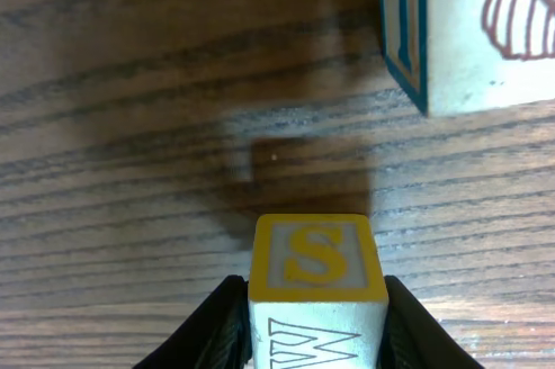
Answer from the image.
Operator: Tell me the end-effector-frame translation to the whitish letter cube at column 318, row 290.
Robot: 4 millimeters right, 15 millimeters up, 13 millimeters back
